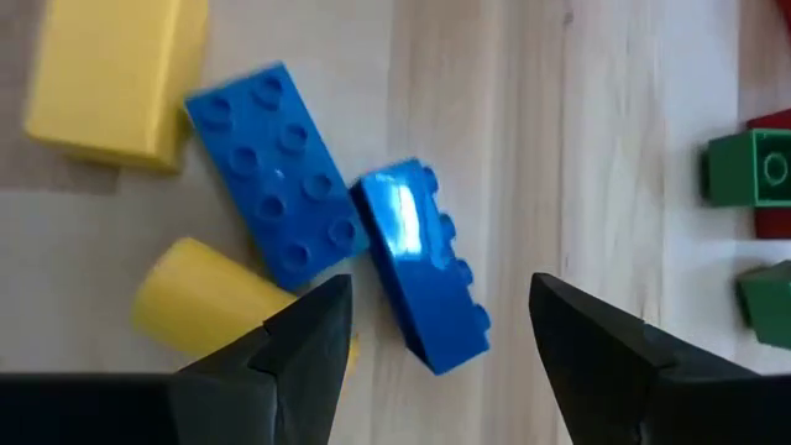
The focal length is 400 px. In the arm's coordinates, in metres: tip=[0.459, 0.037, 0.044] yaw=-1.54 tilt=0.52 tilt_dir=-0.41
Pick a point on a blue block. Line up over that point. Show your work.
Blue block: at (249, 115)
Where the gripper would land: (430, 290)
Offset right in the picture ~ -0.054 m
Offset up in the picture ~ 0.052 m
Picture right, in the arm's axes = (cos(yaw), sin(yaw)) = (cos(-1.54), sin(-1.54)) = (0.031, -1.000)
Picture up, in the arm's axes = (-sin(yaw), cos(yaw)) = (1.000, 0.031)
Move = offset right * picture right + offset up * picture up = -0.054 * (0.031, -1.000) + 0.052 * (1.000, 0.031) = (0.050, 0.056) m
New position = tip + move = (0.459, 0.037) + (0.050, 0.056) = (0.509, 0.093) m
Distance to move = sqrt(0.050**2 + 0.056**2) = 0.075 m
Lined up before the move (within 0.02 m)? 0.075 >= 0.02, so no
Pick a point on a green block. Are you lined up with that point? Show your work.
Green block: at (748, 156)
Where the gripper would land: (430, 290)
Offset right in the picture ~ 0.143 m
Offset up in the picture ~ 0.054 m
Picture right, in the arm's axes = (cos(yaw), sin(yaw)) = (cos(-1.54), sin(-1.54)) = (0.031, -1.000)
Picture up, in the arm's axes = (-sin(yaw), cos(yaw)) = (1.000, 0.031)
Move = offset right * picture right + offset up * picture up = 0.143 * (0.031, -1.000) + 0.054 * (1.000, 0.031) = (0.058, -0.141) m
New position = tip + move = (0.459, 0.037) + (0.058, -0.141) = (0.517, -0.104) m
Distance to move = sqrt(0.058**2 + (-0.141)**2) = 0.152 m
Lined up (within 0.02 m)? 0.152 >= 0.02, so no
